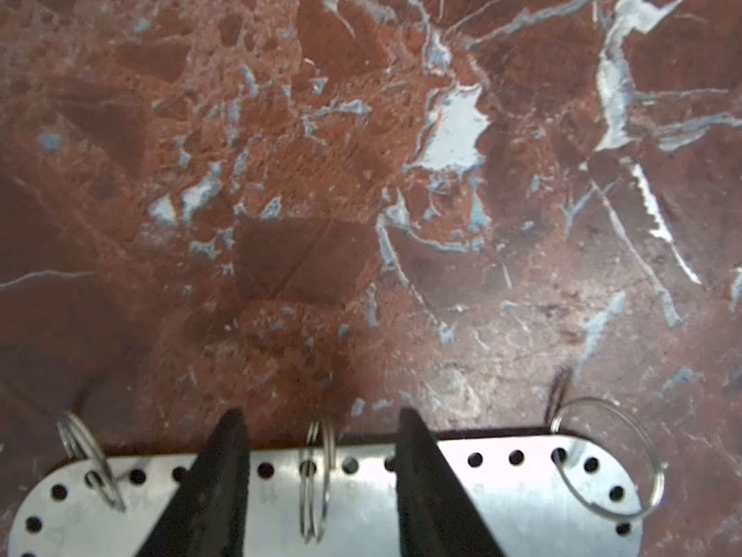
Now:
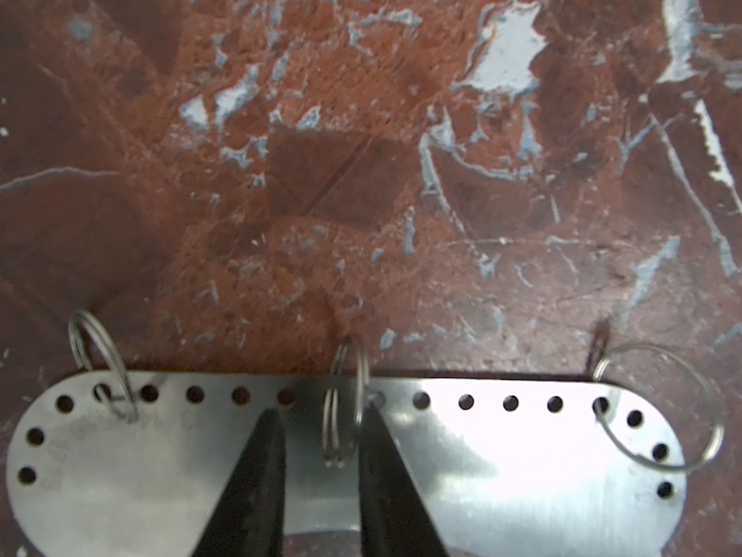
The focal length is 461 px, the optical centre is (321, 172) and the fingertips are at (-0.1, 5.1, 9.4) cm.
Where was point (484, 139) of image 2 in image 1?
[436, 215]
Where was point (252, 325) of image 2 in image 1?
[230, 404]
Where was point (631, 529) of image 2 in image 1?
out of view
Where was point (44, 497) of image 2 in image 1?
out of view
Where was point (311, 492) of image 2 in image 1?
[294, 555]
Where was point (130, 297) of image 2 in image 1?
[114, 387]
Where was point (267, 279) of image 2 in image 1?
[242, 361]
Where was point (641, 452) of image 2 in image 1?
[598, 495]
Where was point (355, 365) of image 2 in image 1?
[322, 440]
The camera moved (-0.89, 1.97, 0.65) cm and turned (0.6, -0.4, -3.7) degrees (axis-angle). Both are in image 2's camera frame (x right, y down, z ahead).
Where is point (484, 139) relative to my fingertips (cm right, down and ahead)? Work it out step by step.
In image 1: (436, 215)
Lens distortion: small
With the camera's turn undone = (436, 215) rotated by (-0.6, 0.4, 3.7) degrees = (436, 227)
Parallax in y = 227 - 139 = 88 px
Pixels from centre = 227 - 172 = 55 px
Depth = (focal length · move down - pixels from centre · move ahead) / parallax = (461 · 1.97 - 55 · 0.65) / 88 = (908.17 - 35.75) / 88 = 872.42 / 88 = 9.9 cm
Right of the camera = (x - centre x) · depth / focal length = (484 - 321) · 9.9 / 461 = 3.5 cm
Down from the camera = (y - centre y) · depth / focal length = (139 - 172) · 9.9 / 461 = -0.7 cm
Offset = (right, down, depth) - fingertips = (3.5, -0.7, 9.9) - (-0.1, 5.1, 9.4) = (3.6, -5.8, 0.5) cm
Would closing now pinch that exact spot? no
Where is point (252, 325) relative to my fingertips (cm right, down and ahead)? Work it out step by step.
In image 1: (230, 404)
Lens distortion: small
With the camera's turn undone = (230, 404) rotated by (-0.6, 0.4, 3.7) degrees = (218, 403)
Parallax in y = 403 - 325 = 78 px
Pixels from centre = 403 - 172 = 231 px
Depth = (focal length · move down - pixels from centre · move ahead) / parallax = (461 · 1.97 - 231 · 0.65) / 78 = (908.17 - 150.15) / 78 = 758.02 / 78 = 9.7 cm
Right of the camera ≈ -1.5 cm
Down from the camera ≈ 3.0 cm
Offset = (right, down, depth) - fingertips = (-1.5, 3.0, 9.7) - (-0.1, 5.1, 9.4) = (-1.4, -2.1, 0.3) cm
Would closing now pinch that exact spot? maybe
